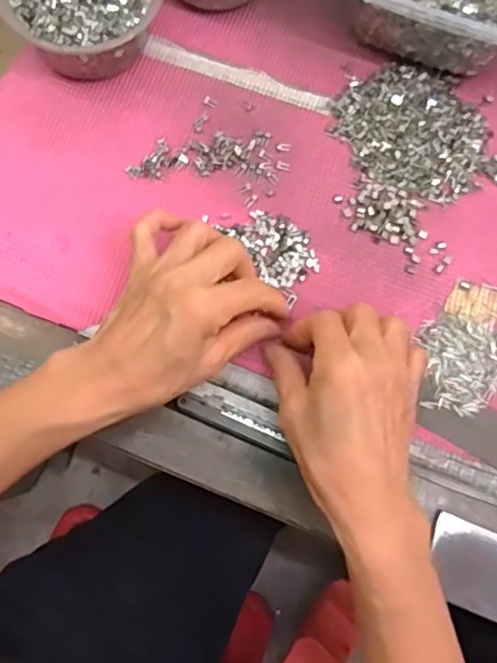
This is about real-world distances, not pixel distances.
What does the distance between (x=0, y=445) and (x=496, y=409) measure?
310mm

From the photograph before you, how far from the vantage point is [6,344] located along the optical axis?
39.7 centimetres

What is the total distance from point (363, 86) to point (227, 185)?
0.132 m

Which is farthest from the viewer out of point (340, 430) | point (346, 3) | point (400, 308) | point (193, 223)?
point (346, 3)

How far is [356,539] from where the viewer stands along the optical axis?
314 mm

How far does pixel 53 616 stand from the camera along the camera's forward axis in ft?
1.764

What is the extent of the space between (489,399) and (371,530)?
144mm

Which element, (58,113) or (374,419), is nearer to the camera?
(374,419)

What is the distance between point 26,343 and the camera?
0.396m

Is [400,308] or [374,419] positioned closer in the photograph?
[374,419]

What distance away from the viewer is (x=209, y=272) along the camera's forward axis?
35.3 centimetres

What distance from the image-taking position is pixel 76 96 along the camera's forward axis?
1.419 feet

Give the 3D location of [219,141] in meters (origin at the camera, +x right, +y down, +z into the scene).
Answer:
(-0.021, -0.141, 0.430)

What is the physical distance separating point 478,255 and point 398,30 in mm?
174

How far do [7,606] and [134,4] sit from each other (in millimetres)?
508

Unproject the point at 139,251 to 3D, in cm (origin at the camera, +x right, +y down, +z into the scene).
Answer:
(-6.7, -5.0, 35.8)

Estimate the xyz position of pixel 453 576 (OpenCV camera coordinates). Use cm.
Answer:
(12.5, 14.9, 38.0)

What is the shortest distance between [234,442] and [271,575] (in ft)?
2.387

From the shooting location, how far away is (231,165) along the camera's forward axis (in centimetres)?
42.8

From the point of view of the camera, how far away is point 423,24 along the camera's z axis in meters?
0.409

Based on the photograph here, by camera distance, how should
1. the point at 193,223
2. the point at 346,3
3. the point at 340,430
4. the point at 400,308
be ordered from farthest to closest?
the point at 346,3, the point at 400,308, the point at 193,223, the point at 340,430

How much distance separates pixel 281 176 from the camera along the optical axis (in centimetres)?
43.1
